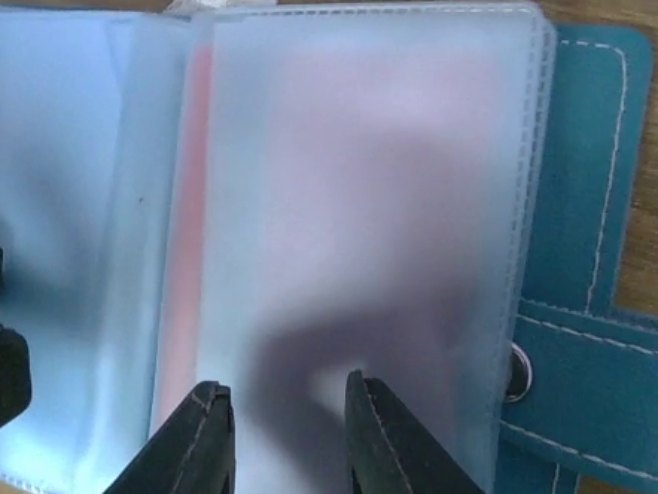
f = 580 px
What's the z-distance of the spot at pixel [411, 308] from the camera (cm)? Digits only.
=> 9.0
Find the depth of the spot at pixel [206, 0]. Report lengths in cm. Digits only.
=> 11.2
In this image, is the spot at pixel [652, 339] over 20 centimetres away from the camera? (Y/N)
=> N
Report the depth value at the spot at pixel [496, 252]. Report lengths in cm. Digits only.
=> 8.6
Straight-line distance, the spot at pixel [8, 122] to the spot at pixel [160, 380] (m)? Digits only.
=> 0.061
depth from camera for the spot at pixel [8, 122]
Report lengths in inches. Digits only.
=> 4.5
